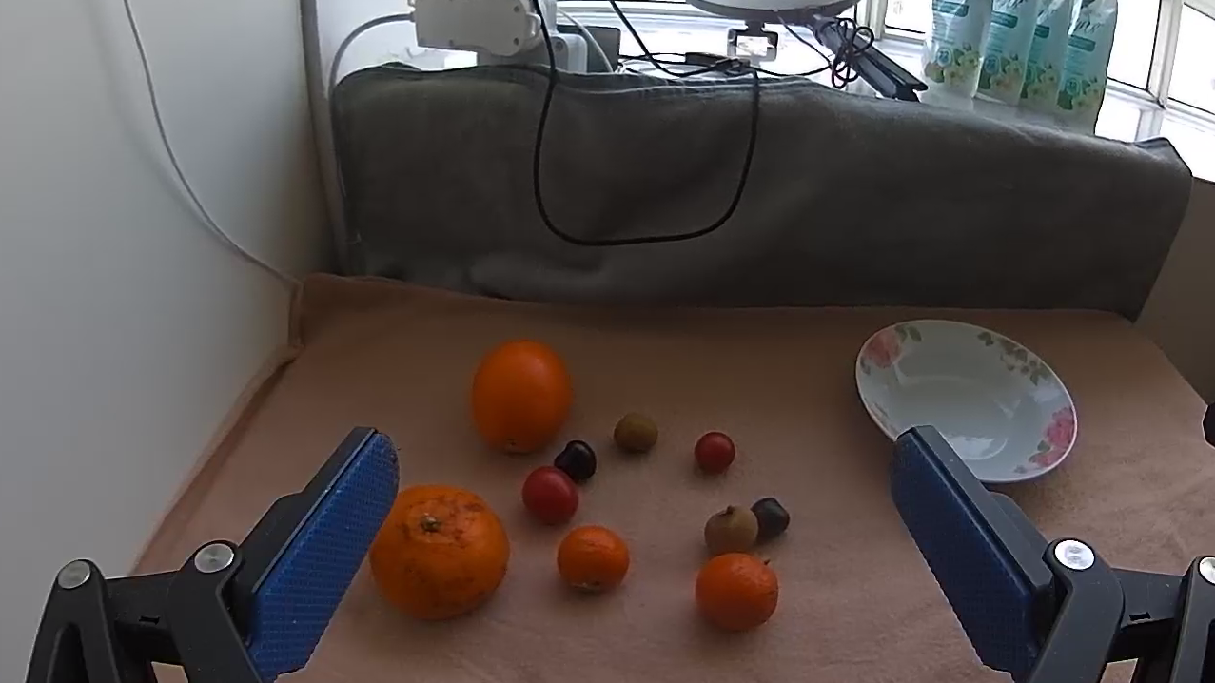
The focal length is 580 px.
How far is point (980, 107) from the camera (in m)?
0.582
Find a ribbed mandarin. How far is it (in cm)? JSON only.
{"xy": [439, 550], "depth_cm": 23.6}
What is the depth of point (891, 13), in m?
1.105
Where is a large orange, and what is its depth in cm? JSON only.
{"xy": [521, 396], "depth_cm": 34.2}
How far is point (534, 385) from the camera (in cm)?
34.8
